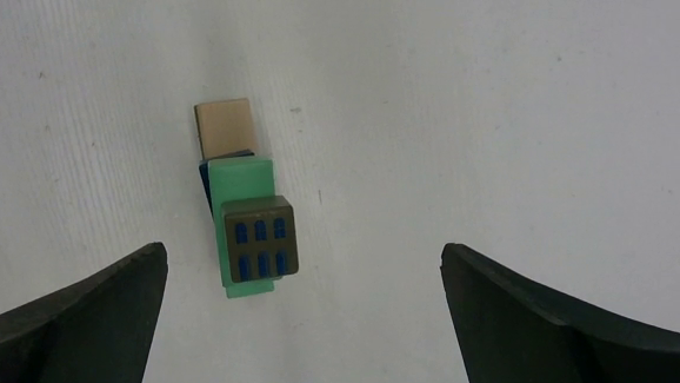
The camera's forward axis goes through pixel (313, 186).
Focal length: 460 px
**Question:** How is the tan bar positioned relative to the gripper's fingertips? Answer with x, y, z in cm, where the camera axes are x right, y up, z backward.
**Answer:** [-4.9, 5.3, -11.5]

